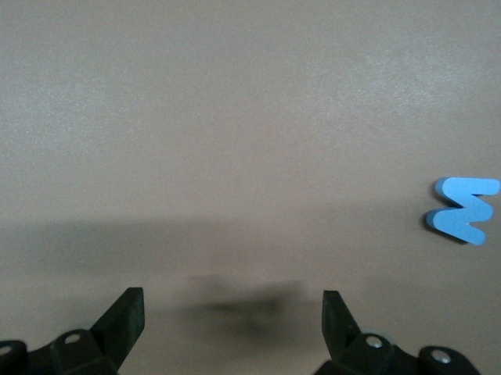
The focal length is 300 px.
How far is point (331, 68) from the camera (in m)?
0.170
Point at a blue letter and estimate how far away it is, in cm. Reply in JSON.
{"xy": [451, 220], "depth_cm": 17.0}
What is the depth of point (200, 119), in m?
0.172
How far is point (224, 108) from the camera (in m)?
0.172
